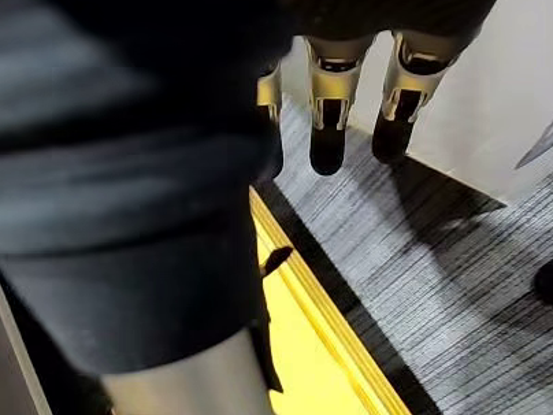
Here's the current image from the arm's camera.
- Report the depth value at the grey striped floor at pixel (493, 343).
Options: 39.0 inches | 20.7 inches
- 20.7 inches
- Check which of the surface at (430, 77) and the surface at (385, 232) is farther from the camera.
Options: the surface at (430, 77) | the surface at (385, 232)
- the surface at (385, 232)
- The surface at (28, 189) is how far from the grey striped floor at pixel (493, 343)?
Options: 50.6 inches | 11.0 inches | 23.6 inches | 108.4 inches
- 23.6 inches
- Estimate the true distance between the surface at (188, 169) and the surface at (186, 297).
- 0.9 inches
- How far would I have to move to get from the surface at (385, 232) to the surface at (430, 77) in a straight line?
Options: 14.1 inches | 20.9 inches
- 20.9 inches
